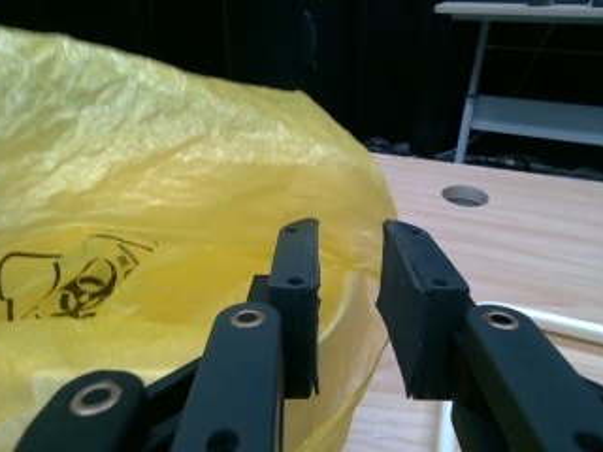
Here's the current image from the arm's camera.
As for point (541, 145) and point (142, 95), the farther away is point (541, 145).
In camera coordinates, point (419, 98) has a depth of 1.9 metres.
The nearer to the camera, of point (277, 40) and point (554, 230), is point (554, 230).
From where the picture was taken, point (545, 40) is about 1.6 metres away.
The distance separating point (541, 145) and point (419, 98) is roughly 0.6 metres.
